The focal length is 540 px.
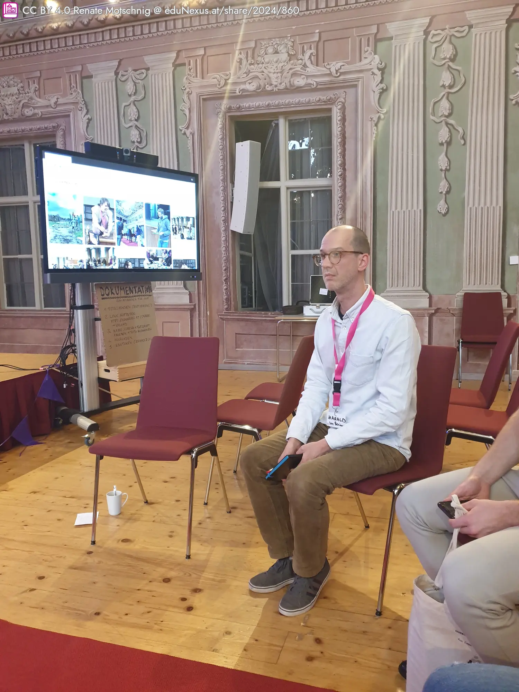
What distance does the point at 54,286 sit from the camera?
24.4ft

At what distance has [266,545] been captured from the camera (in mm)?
2336

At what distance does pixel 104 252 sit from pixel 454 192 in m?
3.71

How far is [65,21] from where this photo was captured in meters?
6.56

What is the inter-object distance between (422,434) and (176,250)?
306cm

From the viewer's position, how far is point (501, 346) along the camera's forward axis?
8.89 feet

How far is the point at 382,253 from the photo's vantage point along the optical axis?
5949 millimetres

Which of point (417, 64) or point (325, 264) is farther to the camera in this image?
point (417, 64)

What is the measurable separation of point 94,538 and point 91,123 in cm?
579

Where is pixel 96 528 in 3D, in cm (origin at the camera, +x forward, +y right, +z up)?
(252, -77, -86)

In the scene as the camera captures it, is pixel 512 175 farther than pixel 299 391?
Yes

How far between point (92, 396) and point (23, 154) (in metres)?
4.77

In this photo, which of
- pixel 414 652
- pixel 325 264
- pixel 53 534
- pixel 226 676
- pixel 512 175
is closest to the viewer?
pixel 414 652

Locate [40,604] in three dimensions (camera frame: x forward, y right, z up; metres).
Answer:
(1.94, -0.79, -0.94)

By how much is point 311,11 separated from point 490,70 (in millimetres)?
1993

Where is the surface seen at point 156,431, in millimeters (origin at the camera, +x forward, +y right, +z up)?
(2525, -486, -402)

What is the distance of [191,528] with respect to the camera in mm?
2227

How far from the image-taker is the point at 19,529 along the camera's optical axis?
8.30 ft

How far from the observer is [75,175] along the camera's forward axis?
3.75 meters

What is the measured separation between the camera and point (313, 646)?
1.68 meters

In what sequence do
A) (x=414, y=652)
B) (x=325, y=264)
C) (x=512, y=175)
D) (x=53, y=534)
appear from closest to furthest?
(x=414, y=652)
(x=325, y=264)
(x=53, y=534)
(x=512, y=175)

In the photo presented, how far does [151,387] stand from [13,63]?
20.6ft

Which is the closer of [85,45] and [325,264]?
[325,264]
